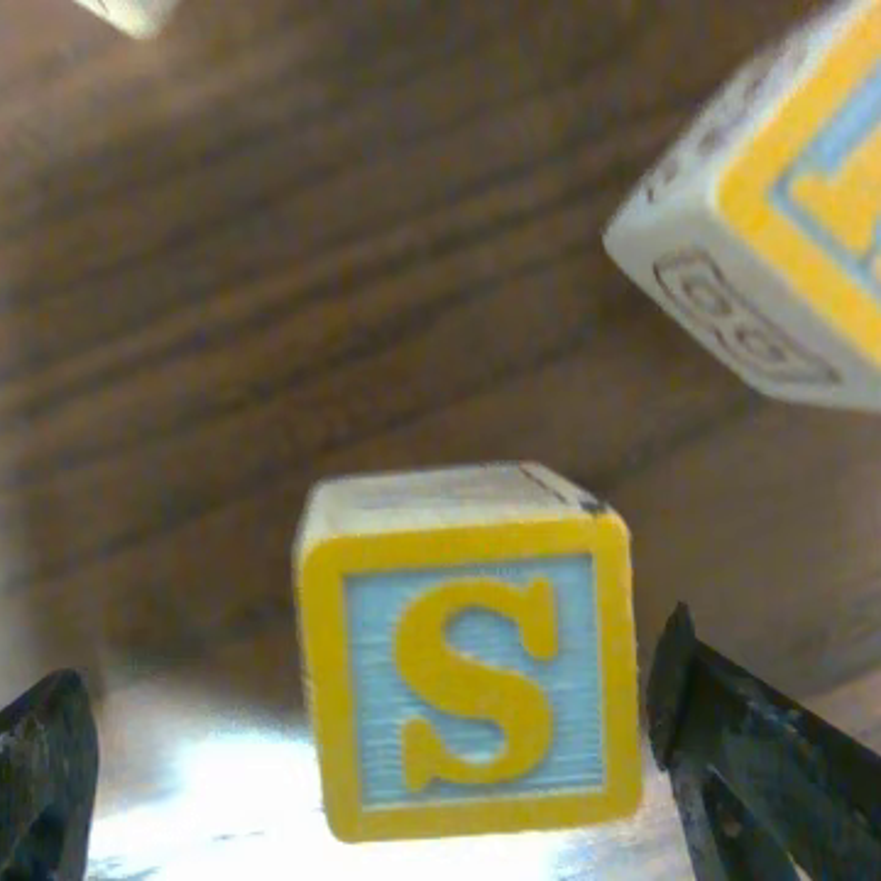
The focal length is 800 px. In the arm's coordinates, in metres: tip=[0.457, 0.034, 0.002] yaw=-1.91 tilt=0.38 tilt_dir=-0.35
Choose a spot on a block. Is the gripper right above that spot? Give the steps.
Block: at (463, 561)
Going straight down, the gripper lands at: (352, 727)
Gap right in the picture ≈ 0.009 m
Gap up in the picture ≈ 0.025 m
Picture right, in the arm's axes = (cos(yaw), sin(yaw)) = (cos(-1.91), sin(-1.91)) = (-0.333, -0.943)
Picture up, in the arm's axes = (-sin(yaw), cos(yaw)) = (0.943, -0.333)
Move = gap right * picture right + gap up * picture up = 0.009 * (-0.333, -0.943) + 0.025 * (0.943, -0.333) = (0.021, -0.017) m
Target = tip + move = (0.457, 0.034) + (0.021, -0.017) = (0.478, 0.017) m
Distance to move = sqrt(0.021^2 + (-0.017)^2) = 0.027 m
Lined up (within 0.02 m)? 0.027 >= 0.02, so no
